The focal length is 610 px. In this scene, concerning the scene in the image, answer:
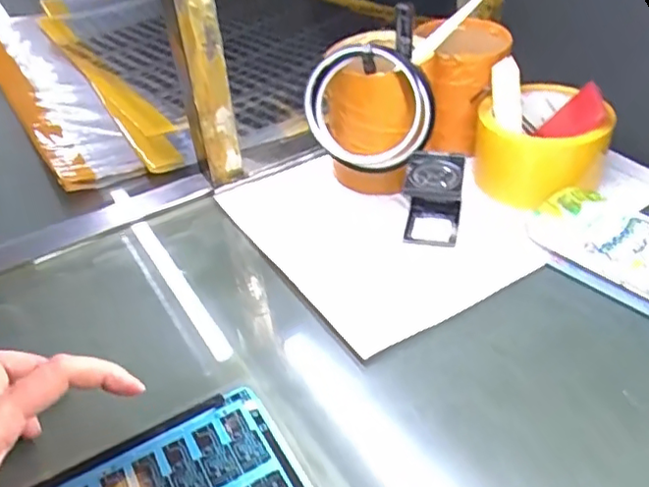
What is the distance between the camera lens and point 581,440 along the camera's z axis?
30.3 centimetres

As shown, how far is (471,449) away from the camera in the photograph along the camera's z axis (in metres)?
0.306

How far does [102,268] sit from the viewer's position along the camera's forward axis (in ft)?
1.473

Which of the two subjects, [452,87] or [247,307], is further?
[247,307]

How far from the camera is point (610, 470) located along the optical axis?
0.291 metres

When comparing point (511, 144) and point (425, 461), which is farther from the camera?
point (511, 144)

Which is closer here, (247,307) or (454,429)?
(454,429)

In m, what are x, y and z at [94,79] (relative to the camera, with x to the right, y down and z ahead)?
(-0.334, -0.239, 0.882)

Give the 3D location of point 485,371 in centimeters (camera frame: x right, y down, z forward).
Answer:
(8.9, 7.1, 33.5)

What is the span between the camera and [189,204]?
50.1 cm

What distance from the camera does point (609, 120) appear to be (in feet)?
1.382

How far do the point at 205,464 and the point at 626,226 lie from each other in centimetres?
29.6

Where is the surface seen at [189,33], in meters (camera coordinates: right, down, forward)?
(-0.091, -0.142, 0.412)

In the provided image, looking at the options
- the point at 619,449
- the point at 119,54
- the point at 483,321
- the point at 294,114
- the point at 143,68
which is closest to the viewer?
the point at 619,449

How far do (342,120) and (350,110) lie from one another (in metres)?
0.022

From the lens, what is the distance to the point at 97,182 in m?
0.535

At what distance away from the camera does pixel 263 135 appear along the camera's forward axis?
22.25 inches

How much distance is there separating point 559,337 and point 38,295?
14.20 inches

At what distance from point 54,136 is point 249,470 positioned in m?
0.459

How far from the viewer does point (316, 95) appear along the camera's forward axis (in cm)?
43.2

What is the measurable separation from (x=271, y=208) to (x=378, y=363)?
22.6 cm

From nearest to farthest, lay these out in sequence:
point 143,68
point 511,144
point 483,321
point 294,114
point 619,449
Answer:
point 619,449 < point 483,321 < point 511,144 < point 294,114 < point 143,68

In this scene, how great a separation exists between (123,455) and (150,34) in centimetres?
58.7
